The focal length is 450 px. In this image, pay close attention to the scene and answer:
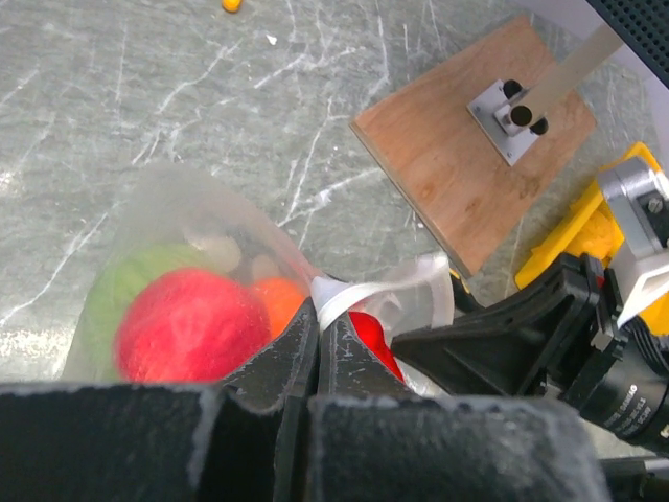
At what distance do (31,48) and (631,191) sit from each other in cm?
44.0

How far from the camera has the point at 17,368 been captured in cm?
30.7

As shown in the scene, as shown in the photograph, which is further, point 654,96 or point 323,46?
point 654,96

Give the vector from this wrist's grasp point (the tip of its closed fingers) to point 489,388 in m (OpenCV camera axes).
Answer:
(0.093, 0.062, 0.111)

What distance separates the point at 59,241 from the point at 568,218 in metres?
0.582

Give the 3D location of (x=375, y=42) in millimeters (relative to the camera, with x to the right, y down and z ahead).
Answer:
(52, -260, 560)

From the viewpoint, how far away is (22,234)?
1.086 ft

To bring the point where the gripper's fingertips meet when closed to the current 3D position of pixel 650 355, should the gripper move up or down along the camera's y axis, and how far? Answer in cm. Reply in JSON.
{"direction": "down", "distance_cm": 3.3}

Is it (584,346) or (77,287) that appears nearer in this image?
(584,346)

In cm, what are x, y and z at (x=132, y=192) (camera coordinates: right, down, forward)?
(-16.6, -4.8, 37.5)

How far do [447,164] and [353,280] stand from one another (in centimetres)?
19.9

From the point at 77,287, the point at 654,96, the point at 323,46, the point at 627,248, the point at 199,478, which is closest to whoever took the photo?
the point at 199,478

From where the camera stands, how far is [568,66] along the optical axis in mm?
486

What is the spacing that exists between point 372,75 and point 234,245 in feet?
0.926

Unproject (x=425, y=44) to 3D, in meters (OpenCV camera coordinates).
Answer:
(0.124, -0.279, 0.606)

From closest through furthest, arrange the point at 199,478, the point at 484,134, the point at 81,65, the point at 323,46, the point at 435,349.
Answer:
the point at 199,478 < the point at 435,349 < the point at 81,65 < the point at 323,46 < the point at 484,134

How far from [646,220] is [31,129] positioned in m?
0.414

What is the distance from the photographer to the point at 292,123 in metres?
0.468

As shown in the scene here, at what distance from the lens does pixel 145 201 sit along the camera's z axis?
377mm

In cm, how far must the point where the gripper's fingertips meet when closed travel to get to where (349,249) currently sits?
30.8

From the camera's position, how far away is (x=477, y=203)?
1.784 feet

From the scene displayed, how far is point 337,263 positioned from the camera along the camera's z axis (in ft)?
1.460

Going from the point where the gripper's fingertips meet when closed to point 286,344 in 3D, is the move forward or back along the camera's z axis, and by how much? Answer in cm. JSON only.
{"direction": "back", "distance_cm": 4.9}

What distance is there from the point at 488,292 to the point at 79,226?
423mm

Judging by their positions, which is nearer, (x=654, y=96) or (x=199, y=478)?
(x=199, y=478)

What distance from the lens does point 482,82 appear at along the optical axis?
617mm

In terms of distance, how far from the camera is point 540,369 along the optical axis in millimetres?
234
